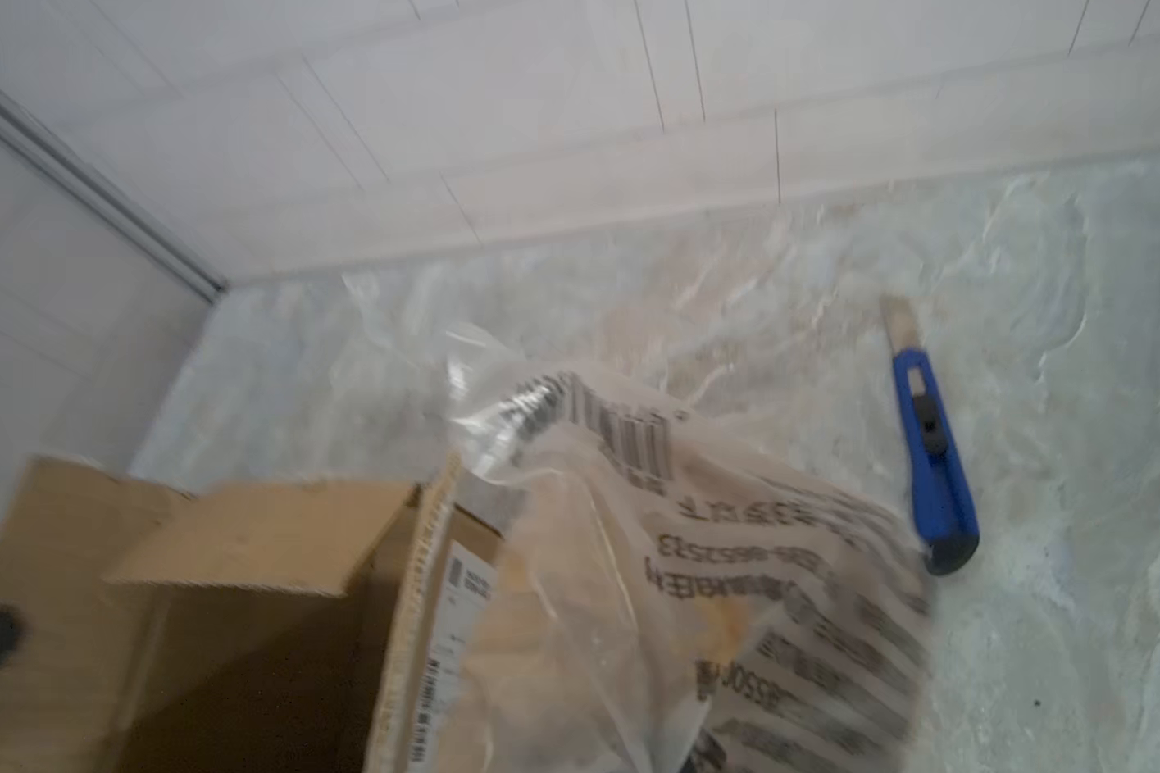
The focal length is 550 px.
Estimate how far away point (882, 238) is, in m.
0.472
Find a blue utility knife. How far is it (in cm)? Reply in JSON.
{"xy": [939, 491], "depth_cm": 35.5}
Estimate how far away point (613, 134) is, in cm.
51.0
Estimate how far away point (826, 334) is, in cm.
44.4
